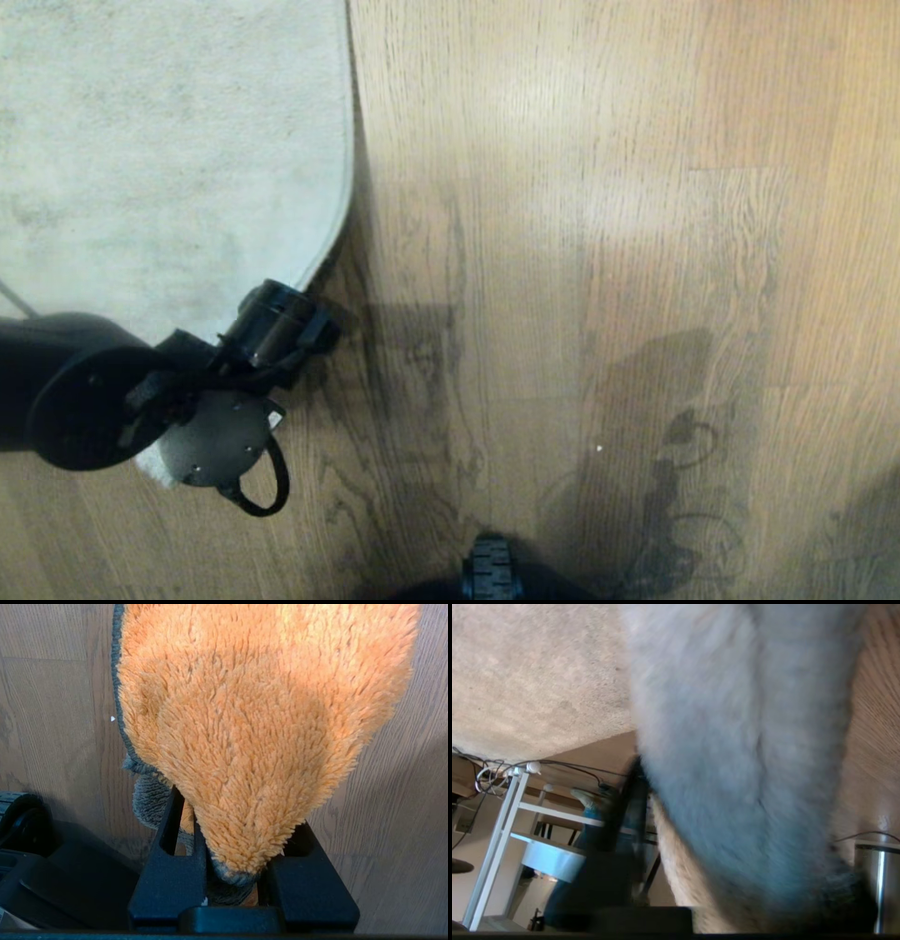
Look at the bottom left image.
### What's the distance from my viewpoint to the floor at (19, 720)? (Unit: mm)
444 mm

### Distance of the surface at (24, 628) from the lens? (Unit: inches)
15.3 in

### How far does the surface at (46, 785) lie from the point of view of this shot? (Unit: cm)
49.2 cm

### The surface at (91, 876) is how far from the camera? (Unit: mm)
477 mm

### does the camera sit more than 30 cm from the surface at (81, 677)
yes

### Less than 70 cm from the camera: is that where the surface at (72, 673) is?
yes

